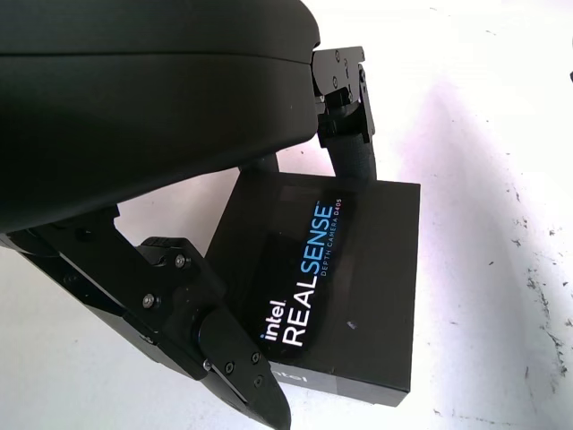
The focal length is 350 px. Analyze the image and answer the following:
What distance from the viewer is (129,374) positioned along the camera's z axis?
20.4 cm

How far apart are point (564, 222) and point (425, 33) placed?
0.813 ft

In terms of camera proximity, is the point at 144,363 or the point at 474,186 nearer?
the point at 144,363

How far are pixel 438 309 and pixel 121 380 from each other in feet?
0.667

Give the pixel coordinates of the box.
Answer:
[345, 296]

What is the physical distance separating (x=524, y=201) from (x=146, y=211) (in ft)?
0.980

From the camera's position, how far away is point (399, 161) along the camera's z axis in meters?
0.297

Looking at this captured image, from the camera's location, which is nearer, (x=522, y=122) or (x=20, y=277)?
(x=20, y=277)

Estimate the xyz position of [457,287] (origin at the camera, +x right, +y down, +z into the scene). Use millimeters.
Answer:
(119, 53, 243)

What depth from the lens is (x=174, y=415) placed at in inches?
7.65

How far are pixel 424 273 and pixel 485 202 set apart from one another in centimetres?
8.6

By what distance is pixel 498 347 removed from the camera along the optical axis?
0.735ft

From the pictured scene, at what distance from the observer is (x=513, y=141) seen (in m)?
0.314

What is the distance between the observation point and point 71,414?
19.3cm

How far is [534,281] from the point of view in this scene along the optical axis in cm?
24.8

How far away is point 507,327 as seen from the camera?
23.1cm

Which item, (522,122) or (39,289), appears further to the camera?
(522,122)

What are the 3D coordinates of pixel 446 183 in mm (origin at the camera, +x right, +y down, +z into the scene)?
(132, -23, 288)
